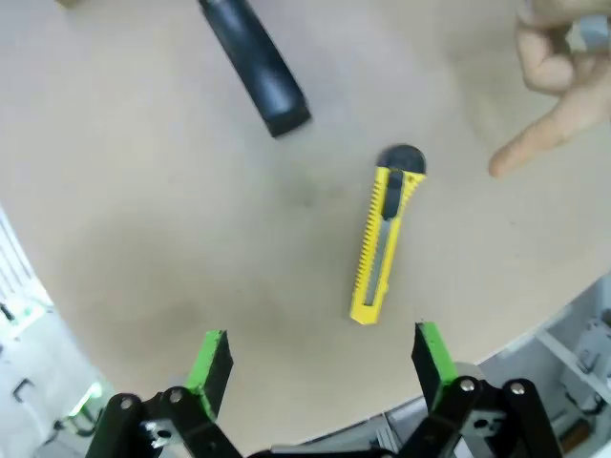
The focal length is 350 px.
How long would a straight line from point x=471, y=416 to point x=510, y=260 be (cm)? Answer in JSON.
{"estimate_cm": 23.9}
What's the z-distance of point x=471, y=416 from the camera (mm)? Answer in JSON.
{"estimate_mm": 86}
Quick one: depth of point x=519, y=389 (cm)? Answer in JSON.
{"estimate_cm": 8.5}
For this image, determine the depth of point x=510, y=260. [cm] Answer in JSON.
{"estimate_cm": 27.9}
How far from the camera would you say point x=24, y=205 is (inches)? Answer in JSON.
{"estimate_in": 9.5}
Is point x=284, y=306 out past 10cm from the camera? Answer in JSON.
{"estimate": true}
